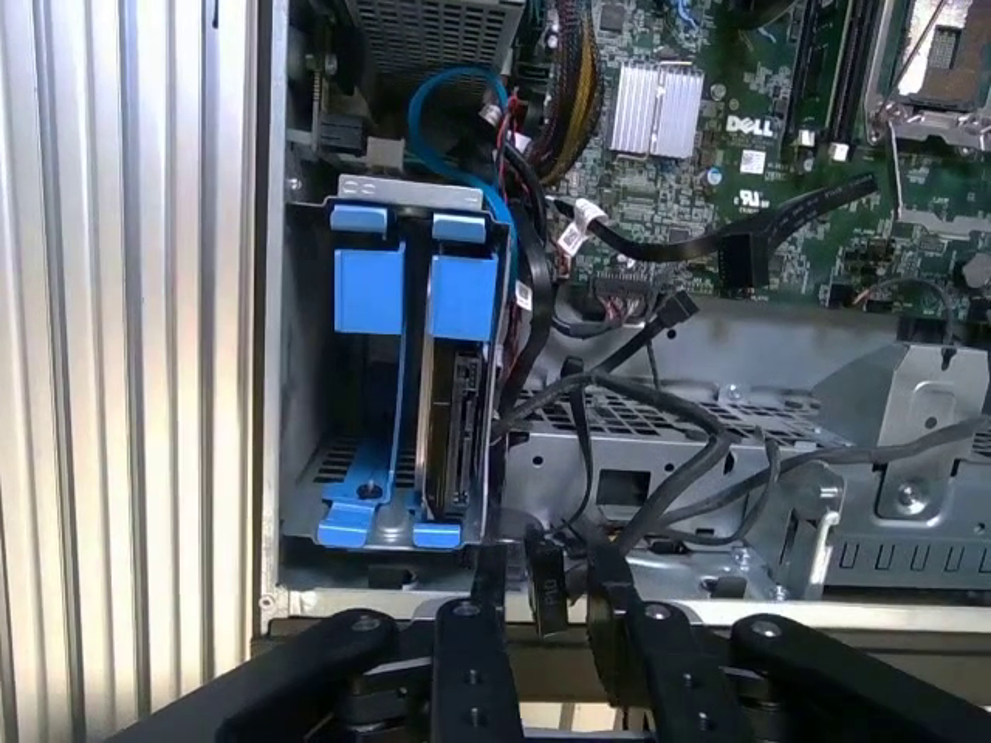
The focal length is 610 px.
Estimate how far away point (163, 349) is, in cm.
33.9
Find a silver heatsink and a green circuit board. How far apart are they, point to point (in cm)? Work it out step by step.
Silver heatsink: pixel (658, 101), depth ≈ 31.0 cm
Green circuit board: pixel (661, 200), depth ≈ 32.8 cm
Gap across the image ≈ 4.6 cm
Depth gap = 32.8 − 31.0 = 1.8 cm
Straight-line distance = √(gap across the image² + depth gap²) = √(4.6² + 1.8²) = 4.9 cm
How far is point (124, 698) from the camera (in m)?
0.377
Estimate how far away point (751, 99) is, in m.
0.321
